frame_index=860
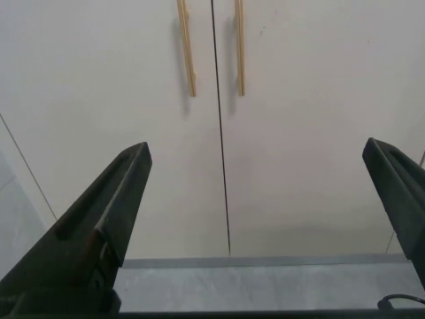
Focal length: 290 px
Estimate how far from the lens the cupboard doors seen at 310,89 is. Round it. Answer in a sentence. I'd estimate 18 inches.
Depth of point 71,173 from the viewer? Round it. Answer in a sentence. That's 23 inches.
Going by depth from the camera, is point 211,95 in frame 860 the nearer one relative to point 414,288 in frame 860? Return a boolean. True
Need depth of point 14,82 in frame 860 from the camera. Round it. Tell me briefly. Around 19 inches.
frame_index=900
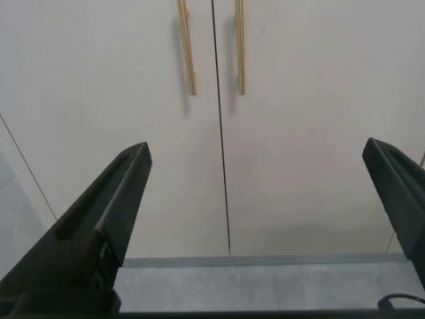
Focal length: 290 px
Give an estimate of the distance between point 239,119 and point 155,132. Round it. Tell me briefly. Roughly 6 inches.
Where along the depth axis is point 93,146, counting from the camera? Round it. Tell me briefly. 21 inches from the camera.
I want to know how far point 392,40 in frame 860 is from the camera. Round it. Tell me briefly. Maybe 16 inches.
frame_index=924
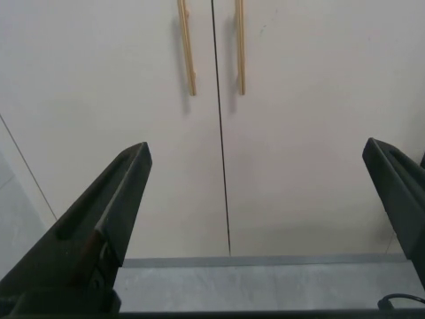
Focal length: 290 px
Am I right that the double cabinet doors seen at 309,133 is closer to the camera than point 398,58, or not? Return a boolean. False
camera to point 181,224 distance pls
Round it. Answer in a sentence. I'd estimate 26 inches.
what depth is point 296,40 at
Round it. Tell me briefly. Close to 16 inches.
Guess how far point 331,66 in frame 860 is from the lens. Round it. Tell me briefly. About 17 inches from the camera.
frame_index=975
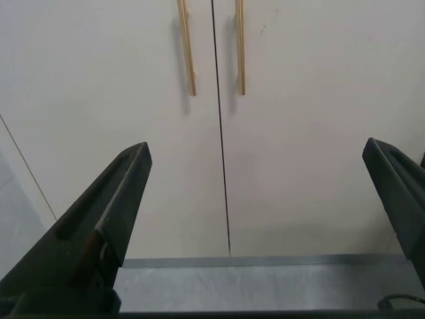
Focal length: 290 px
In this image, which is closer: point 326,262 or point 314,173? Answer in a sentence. I'd say point 314,173.
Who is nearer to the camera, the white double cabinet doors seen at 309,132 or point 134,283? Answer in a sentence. The white double cabinet doors seen at 309,132 are nearer.
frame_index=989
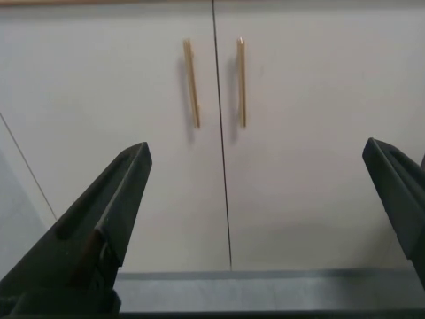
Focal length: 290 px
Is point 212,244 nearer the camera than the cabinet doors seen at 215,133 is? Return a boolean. False
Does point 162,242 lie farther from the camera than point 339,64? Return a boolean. True
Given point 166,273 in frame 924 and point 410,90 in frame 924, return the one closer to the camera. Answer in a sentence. I'd say point 410,90 in frame 924.
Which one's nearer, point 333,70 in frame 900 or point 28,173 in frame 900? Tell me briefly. Point 333,70 in frame 900.
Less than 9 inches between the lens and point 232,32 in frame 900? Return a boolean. False
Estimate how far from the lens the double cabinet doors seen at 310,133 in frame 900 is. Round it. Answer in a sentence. It's about 20 inches away.
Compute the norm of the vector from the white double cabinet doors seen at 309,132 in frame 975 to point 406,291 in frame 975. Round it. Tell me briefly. About 21 inches.
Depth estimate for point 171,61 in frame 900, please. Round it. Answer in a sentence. It's 18 inches away.
